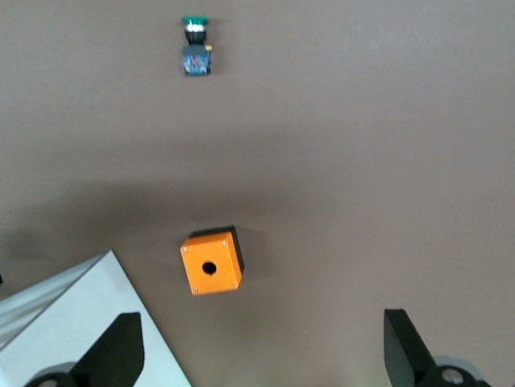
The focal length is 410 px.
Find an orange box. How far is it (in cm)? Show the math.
Location: (211, 251)
Edge pixels: (206, 230), (219, 292)
Apparent size = sqrt((219 - 206)**2 + (292 - 230)**2) = 63 px
Actual size ~ 9.4 cm
Distance = focal length * actual size / apparent size = 410 * 9.4 / 63 = 61.2 cm
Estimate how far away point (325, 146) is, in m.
0.614
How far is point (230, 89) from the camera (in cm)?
60.3
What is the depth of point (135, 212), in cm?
65.6
